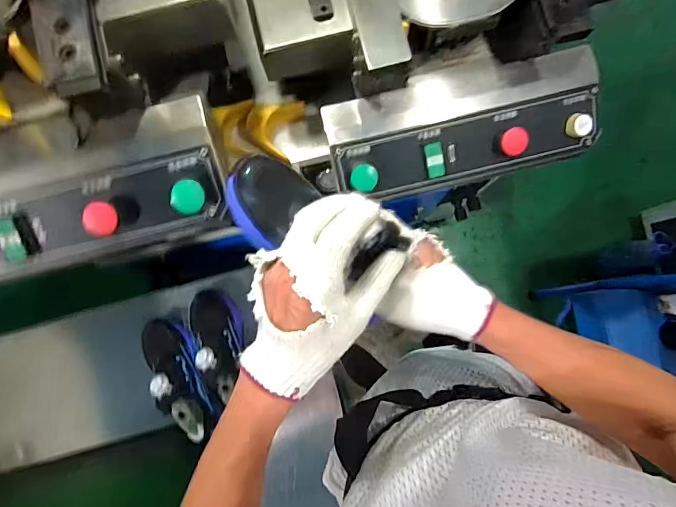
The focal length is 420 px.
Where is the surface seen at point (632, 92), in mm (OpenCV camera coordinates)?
(1232, -672, 1777)

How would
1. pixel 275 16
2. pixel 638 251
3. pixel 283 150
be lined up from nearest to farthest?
pixel 275 16 → pixel 283 150 → pixel 638 251

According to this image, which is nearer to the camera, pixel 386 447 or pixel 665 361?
pixel 386 447

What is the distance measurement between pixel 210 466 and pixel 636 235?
1.551 m

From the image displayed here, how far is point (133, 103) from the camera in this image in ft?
1.680

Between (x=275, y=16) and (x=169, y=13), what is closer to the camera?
(x=169, y=13)

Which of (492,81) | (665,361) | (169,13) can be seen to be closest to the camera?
(169,13)

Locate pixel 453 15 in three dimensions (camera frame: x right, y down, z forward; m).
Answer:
(0.154, -0.316, 0.564)

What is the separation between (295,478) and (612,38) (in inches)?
80.51

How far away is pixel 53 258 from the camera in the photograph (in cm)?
55.6

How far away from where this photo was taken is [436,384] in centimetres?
53.3

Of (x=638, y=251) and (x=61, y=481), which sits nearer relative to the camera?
(x=61, y=481)

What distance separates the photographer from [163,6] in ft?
1.439

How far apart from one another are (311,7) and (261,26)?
0.071 metres

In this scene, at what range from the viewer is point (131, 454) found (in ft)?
2.975

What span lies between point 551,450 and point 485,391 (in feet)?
0.503

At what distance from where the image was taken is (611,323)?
48.20 inches

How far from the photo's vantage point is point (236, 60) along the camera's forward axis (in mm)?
755

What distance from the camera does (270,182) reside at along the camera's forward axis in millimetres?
393

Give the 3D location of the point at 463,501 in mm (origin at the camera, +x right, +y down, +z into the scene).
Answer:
(94, 185, 317)

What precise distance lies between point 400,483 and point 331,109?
498mm

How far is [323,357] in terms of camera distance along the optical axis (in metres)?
0.333

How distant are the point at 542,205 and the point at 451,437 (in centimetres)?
117.8
